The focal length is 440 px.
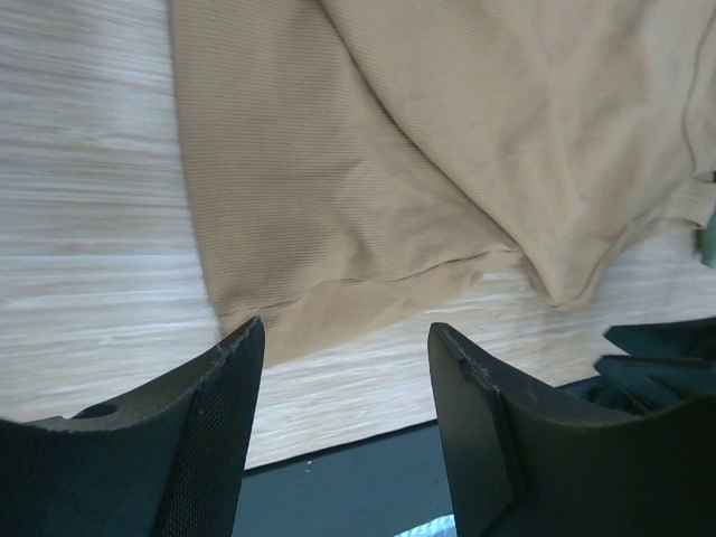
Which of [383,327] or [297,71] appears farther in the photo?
[383,327]

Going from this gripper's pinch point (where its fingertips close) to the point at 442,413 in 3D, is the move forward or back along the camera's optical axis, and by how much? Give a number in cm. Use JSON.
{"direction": "back", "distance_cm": 2.4}

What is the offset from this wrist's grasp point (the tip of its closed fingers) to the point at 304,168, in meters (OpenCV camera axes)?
(-0.023, -0.069, 0.068)

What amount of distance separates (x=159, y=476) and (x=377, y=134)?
0.199 m

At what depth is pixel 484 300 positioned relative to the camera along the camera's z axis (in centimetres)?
32.3

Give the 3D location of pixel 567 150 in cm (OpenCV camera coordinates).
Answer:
(14.0, -8.1, 29.4)

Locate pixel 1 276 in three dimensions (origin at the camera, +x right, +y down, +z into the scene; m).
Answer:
(-0.140, 0.002, 0.170)

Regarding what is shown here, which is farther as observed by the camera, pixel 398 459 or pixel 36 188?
pixel 398 459

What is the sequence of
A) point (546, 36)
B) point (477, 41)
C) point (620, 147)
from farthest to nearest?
point (620, 147) → point (546, 36) → point (477, 41)

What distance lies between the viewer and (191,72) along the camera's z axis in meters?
0.178

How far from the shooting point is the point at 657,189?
1.119 feet

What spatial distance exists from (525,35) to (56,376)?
0.989 ft

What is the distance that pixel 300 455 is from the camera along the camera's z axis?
286mm

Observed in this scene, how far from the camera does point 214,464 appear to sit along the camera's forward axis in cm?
9.1

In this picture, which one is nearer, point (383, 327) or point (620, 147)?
point (383, 327)

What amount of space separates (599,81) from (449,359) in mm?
281

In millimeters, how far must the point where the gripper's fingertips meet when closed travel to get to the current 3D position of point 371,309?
101

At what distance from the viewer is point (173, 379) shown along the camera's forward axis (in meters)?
0.091

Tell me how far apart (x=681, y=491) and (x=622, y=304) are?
1.499 feet

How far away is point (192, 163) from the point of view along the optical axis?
0.625 feet

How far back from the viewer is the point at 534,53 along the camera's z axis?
0.850 ft

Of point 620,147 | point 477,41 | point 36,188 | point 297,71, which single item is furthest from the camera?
point 620,147

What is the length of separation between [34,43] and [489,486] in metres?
0.196

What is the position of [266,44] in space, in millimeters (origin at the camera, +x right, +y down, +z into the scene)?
(-40, -98, 188)

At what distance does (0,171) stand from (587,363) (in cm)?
47.5

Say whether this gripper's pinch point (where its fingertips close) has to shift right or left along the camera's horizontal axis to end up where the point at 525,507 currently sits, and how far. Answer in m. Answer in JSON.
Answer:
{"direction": "right", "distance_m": 0.030}

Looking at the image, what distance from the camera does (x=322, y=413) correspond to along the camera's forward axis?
28.2cm
